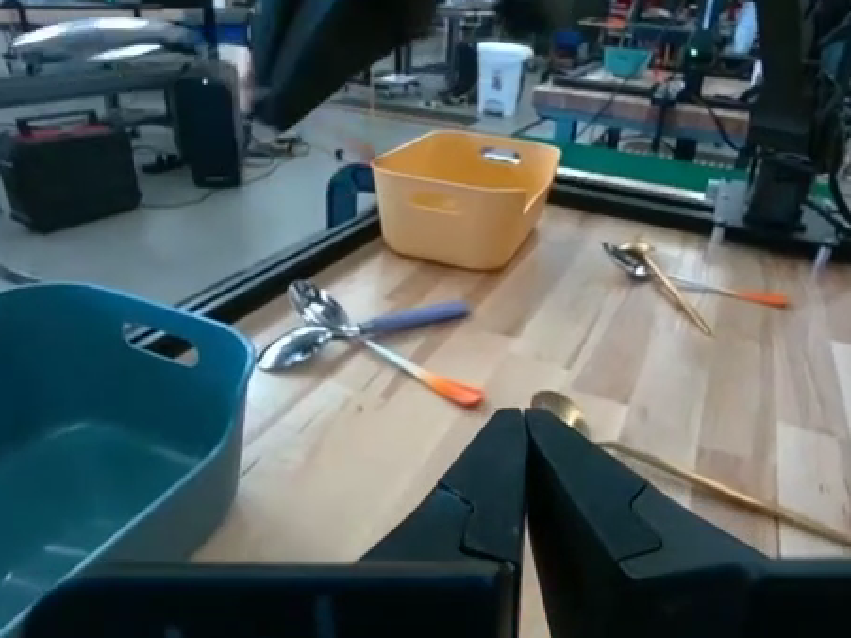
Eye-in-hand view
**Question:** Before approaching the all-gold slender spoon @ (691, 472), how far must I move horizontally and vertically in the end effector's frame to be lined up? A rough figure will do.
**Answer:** Right: 11 centimeters, down: 13 centimeters

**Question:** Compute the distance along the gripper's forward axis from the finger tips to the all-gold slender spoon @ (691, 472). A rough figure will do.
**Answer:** Around 19 centimeters

